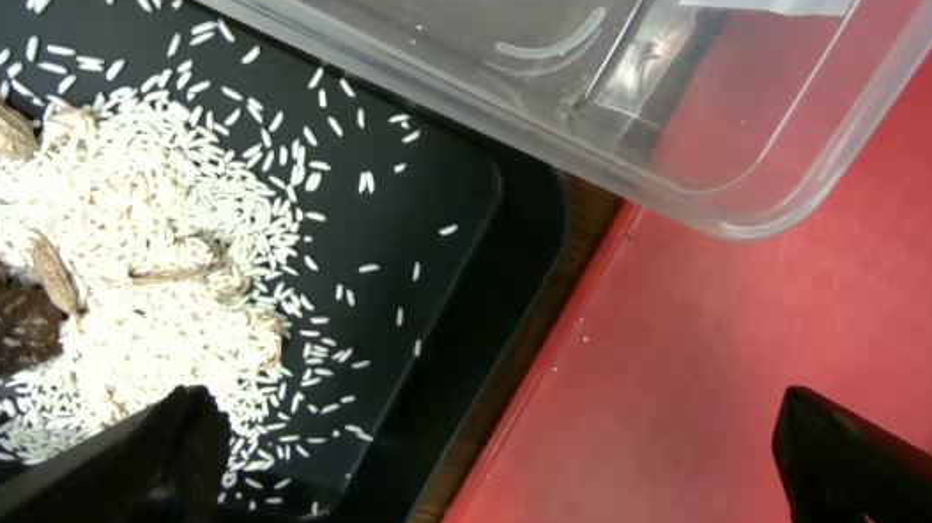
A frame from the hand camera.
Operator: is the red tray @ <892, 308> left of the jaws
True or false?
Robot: false
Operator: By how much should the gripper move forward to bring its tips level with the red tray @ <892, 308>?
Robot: 152 mm
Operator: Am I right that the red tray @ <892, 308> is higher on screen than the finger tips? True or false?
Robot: true
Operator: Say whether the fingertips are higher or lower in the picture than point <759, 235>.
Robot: lower
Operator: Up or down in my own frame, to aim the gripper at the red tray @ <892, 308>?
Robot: down
